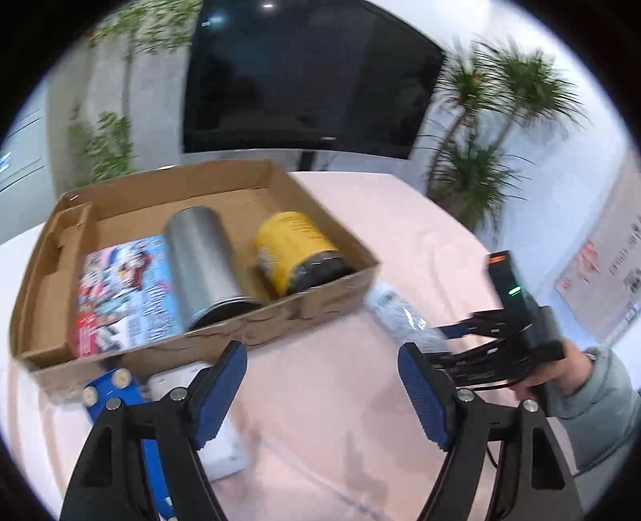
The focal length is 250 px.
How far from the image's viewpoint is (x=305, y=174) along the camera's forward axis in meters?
0.646

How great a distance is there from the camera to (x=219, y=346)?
8.16 inches

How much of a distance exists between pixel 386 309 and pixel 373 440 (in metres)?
0.160

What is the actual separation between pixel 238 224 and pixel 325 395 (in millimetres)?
304

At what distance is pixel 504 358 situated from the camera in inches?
6.97

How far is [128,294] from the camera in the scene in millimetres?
210

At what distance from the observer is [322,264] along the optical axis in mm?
257

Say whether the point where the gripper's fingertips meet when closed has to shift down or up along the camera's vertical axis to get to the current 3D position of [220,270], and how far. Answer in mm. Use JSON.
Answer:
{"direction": "up", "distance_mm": 41}

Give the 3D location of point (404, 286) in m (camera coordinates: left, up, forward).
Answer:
(-0.137, -0.016, 0.389)

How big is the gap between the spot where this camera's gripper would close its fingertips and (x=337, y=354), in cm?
15.2

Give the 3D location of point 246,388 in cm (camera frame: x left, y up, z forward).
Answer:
(7.4, -10.9, 21.6)

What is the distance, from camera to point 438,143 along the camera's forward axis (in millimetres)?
1206

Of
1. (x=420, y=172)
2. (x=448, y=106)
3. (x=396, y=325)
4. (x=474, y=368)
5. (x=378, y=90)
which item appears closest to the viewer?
(x=474, y=368)

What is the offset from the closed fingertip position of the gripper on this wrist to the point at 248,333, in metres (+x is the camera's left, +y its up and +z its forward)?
(0.069, -0.019, 0.091)

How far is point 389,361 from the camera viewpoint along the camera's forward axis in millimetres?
280

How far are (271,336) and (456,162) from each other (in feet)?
4.269

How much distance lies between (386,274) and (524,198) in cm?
136.3

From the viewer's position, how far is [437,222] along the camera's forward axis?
24.58 inches

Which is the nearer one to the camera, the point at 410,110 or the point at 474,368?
the point at 474,368

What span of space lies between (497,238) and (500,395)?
137.7cm

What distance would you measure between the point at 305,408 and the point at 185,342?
0.129m

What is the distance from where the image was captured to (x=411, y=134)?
1003mm

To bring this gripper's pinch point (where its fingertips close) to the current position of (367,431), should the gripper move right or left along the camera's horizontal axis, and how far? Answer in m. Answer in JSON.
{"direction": "right", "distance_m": 0.047}

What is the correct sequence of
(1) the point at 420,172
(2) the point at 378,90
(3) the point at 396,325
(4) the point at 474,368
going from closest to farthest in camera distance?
1. (4) the point at 474,368
2. (3) the point at 396,325
3. (2) the point at 378,90
4. (1) the point at 420,172

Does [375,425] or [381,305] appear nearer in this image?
[375,425]

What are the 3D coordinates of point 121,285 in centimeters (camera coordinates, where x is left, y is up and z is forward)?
(22.9, -1.0, 21.3)

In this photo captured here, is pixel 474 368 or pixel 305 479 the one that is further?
pixel 474 368
